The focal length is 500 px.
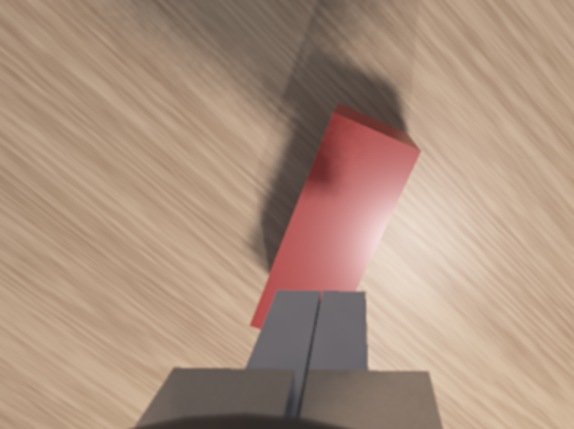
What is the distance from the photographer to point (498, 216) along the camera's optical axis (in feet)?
0.801

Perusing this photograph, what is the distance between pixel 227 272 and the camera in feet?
0.896

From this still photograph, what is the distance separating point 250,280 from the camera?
10.73 inches

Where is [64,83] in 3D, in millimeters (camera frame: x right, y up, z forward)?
(-102, 60, 258)

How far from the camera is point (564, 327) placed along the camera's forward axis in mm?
255

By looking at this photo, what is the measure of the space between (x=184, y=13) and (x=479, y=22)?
132 mm

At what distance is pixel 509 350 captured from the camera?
0.263 meters

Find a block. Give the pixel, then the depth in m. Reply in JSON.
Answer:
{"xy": [342, 207], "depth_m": 0.199}

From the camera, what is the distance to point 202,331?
0.936ft

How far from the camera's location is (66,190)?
272 millimetres

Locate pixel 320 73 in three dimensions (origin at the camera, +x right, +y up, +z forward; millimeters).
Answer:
(17, 65, 239)

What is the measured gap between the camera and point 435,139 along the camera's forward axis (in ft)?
0.784
